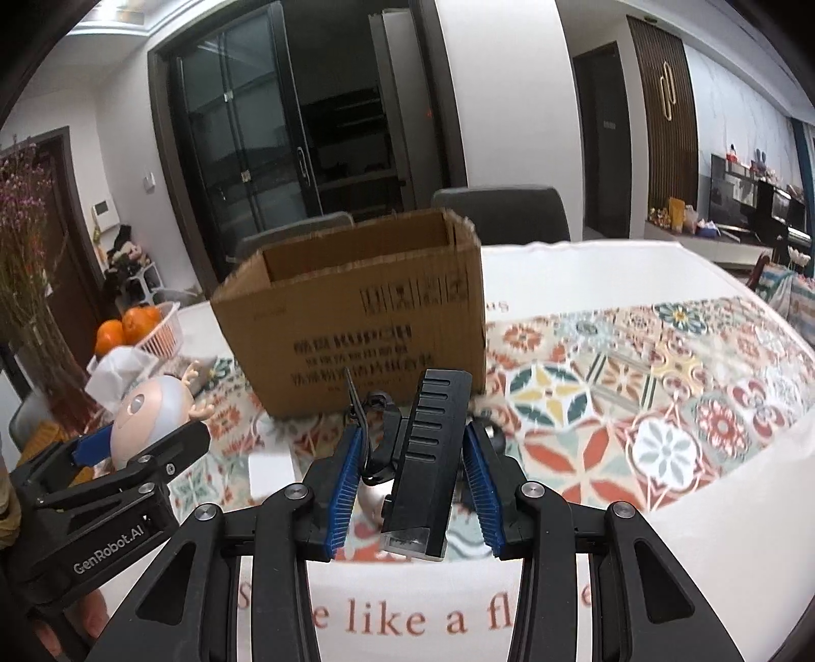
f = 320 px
The black bike light: how wide?
=> I'd say 1.9 cm.
Looking at this photo, what's the depth of the black bike light?
=> 9.0 cm, roughly.
